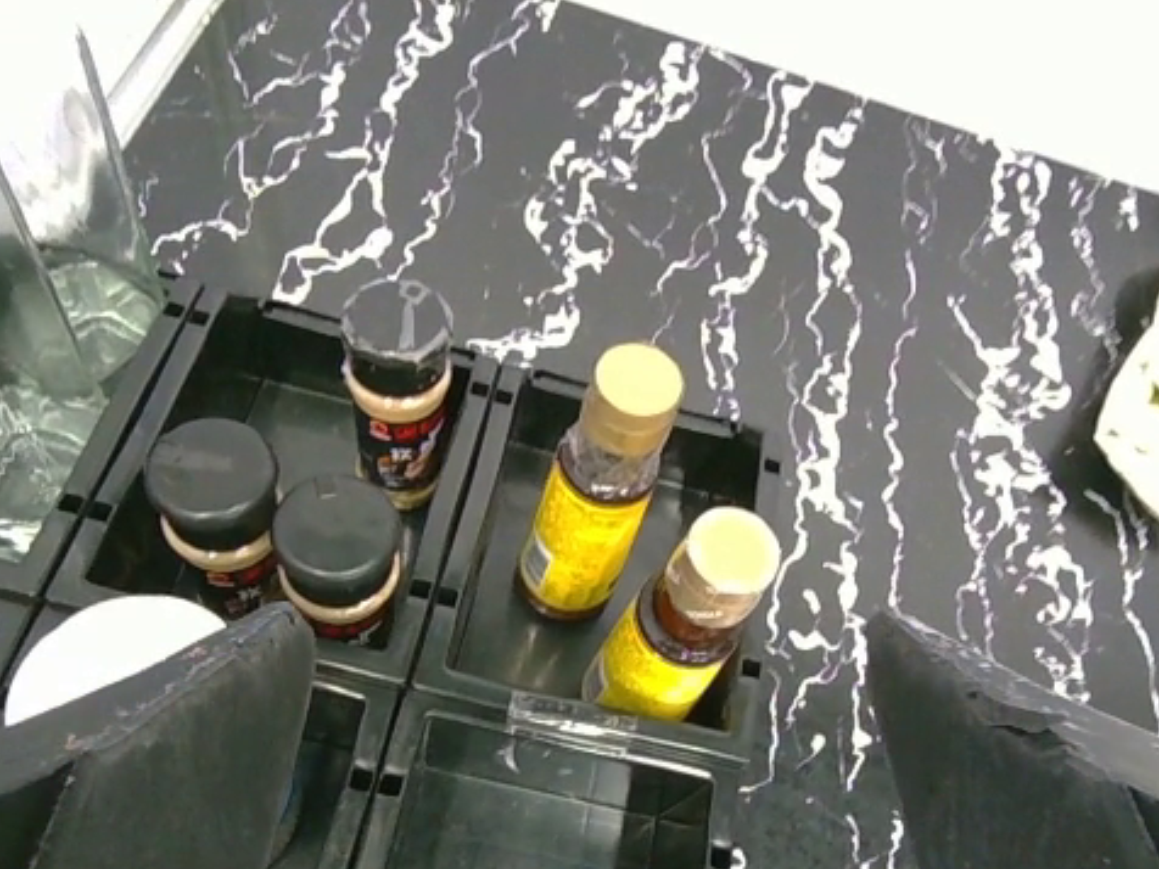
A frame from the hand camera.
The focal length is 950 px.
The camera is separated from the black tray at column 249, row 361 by 41.9 centimeters.
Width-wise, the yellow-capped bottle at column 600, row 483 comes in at 3.5 centimeters.
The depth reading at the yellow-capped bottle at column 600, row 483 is 32.6 centimeters.
